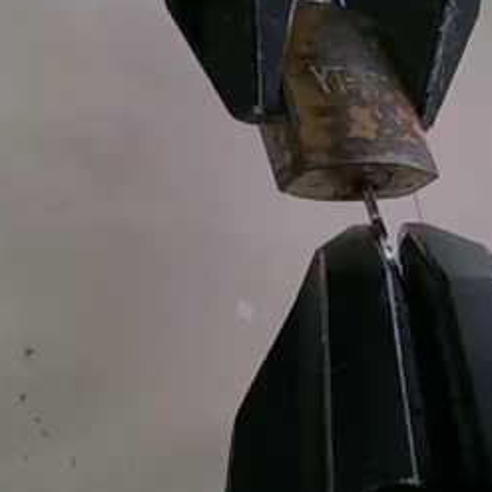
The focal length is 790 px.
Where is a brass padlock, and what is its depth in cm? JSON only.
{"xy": [343, 140], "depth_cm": 9.4}
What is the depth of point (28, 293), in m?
0.171
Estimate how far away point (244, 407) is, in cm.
6.9
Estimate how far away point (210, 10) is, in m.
0.093
